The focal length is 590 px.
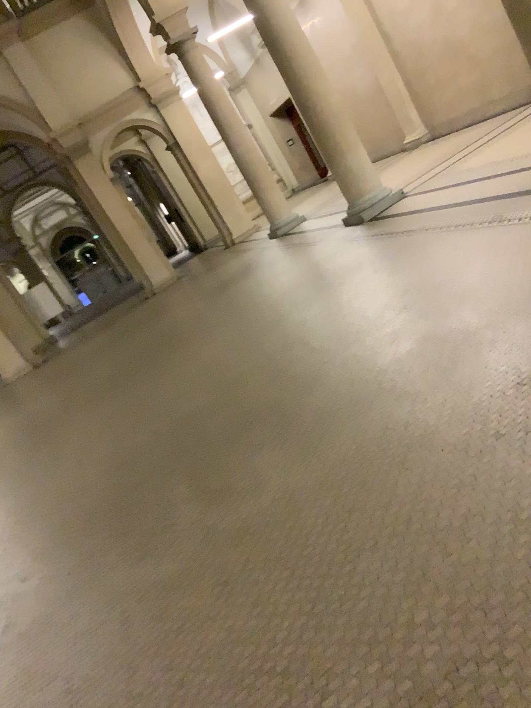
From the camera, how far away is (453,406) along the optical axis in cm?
268

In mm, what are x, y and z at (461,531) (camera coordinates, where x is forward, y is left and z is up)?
(1961, -659, -614)

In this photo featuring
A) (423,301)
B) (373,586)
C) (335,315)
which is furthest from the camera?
(335,315)

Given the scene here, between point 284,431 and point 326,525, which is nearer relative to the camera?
point 326,525

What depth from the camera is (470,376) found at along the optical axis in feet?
9.29

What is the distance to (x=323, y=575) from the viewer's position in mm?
2135

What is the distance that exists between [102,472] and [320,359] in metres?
1.96

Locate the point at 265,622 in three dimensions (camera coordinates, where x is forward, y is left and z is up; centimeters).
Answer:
(207, -1, -97)

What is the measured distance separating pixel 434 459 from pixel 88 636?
1.68 meters

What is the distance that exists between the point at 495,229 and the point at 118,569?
12.3 ft

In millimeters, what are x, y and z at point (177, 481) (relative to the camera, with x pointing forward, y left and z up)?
(3662, 540, -837)

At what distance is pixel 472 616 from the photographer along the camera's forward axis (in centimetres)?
165

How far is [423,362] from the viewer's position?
3.27 m

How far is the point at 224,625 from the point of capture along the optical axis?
217 cm

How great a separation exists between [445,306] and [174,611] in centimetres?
249

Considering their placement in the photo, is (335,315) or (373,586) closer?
(373,586)

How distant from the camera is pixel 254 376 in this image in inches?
185

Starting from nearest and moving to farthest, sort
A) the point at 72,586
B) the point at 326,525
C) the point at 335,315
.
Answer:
the point at 326,525
the point at 72,586
the point at 335,315

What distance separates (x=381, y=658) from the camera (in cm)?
169

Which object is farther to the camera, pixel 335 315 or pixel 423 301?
pixel 335 315

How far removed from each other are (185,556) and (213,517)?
26cm

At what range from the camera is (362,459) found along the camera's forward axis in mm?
2709

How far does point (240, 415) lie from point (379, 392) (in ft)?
3.89
